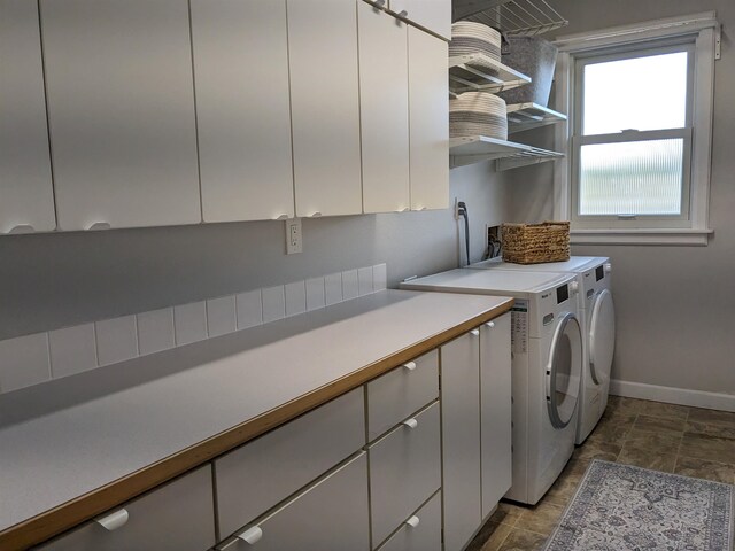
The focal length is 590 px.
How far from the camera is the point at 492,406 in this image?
215 cm

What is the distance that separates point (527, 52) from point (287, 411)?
253 centimetres

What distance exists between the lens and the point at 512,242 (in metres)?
3.16

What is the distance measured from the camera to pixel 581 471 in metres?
2.73

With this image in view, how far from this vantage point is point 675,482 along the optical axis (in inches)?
102

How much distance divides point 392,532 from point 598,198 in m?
2.84

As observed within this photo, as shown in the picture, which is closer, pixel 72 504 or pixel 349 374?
pixel 72 504

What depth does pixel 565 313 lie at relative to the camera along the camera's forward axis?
252 cm

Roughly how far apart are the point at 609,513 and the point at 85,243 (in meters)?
2.17

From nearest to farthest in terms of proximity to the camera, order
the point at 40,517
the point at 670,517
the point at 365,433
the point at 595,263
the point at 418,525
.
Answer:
the point at 40,517 < the point at 365,433 < the point at 418,525 < the point at 670,517 < the point at 595,263

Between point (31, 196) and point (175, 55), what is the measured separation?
42 cm

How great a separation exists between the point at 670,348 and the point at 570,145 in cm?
139

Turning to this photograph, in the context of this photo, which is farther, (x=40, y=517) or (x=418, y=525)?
(x=418, y=525)

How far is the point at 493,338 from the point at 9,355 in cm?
150

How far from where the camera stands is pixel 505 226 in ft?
10.6

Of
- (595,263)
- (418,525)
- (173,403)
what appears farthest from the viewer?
(595,263)

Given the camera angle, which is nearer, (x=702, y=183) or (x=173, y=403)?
(x=173, y=403)

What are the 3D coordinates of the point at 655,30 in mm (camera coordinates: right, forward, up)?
(1626, 3320, 1386)

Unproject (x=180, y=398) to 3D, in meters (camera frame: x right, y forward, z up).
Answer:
(-0.38, 1.18, -0.25)

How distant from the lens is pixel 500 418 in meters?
2.22

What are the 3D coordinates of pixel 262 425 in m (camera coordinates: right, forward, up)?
(-0.19, 1.09, -0.28)

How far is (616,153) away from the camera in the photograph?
3646 millimetres

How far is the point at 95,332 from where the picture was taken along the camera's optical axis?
1.42 meters
